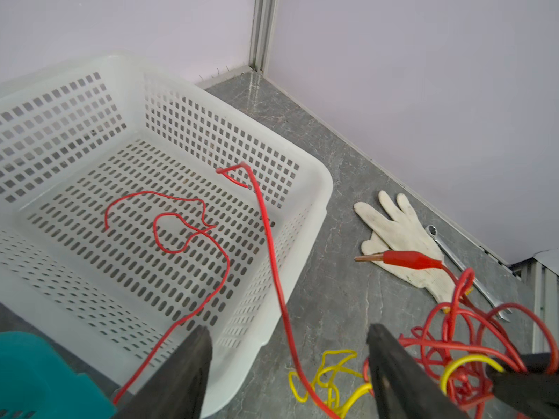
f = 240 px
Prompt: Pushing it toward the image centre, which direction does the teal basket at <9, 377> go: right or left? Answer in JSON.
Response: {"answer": "right"}

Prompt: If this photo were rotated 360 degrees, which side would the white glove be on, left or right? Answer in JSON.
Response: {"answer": "right"}

